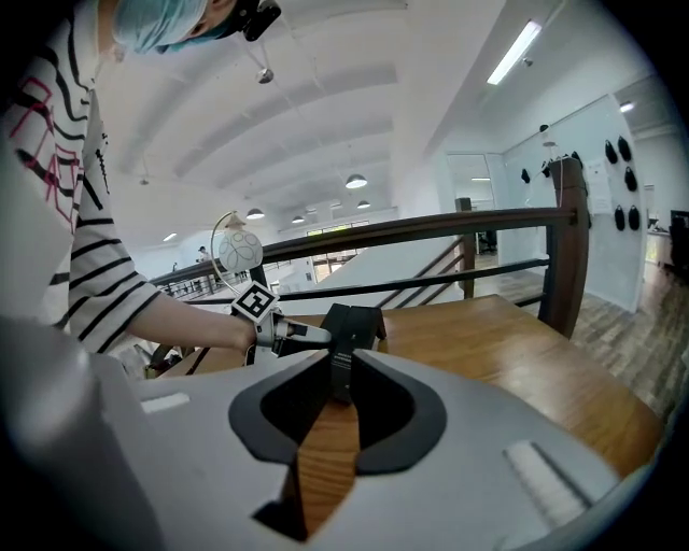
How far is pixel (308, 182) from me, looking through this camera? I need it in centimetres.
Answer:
Its depth is about 568 cm.
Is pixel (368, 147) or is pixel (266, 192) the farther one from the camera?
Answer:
Pixel (266, 192), by depth.
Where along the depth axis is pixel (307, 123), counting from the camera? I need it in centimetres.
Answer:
About 313 cm from the camera.
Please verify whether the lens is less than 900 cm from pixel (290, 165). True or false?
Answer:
True
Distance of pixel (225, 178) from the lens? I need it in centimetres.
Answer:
It's about 423 cm away.
